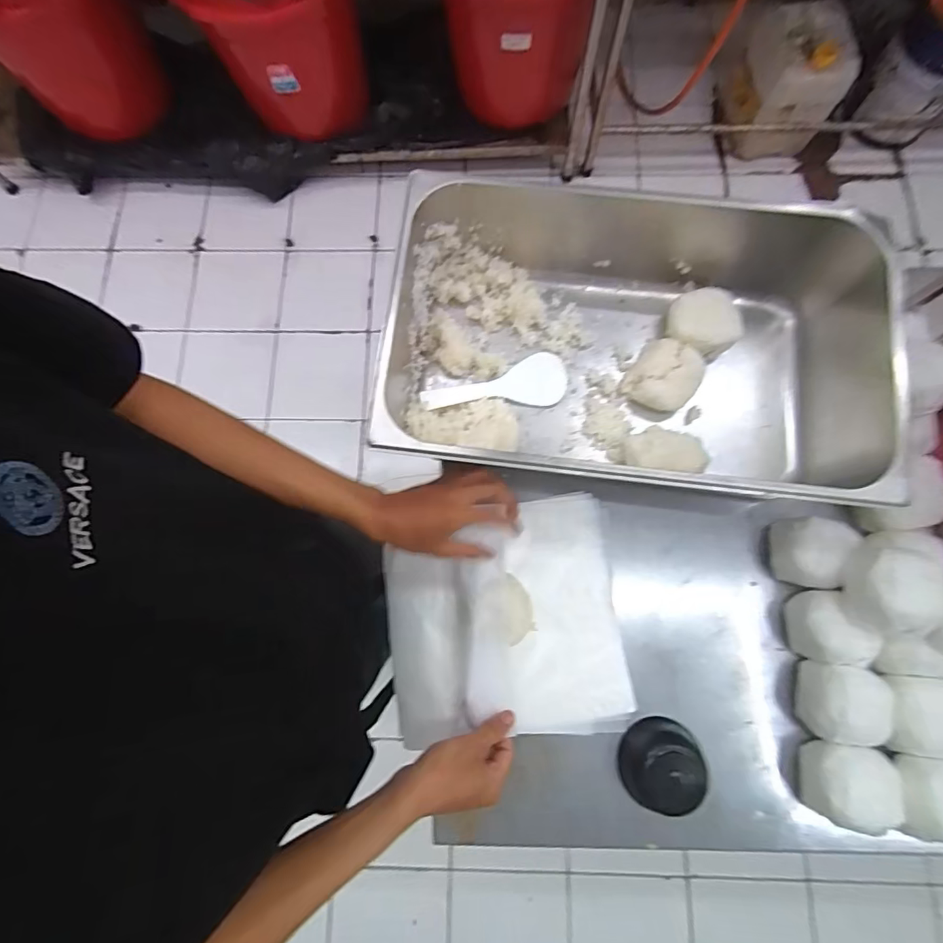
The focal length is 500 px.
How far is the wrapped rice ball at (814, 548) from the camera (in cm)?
55.8
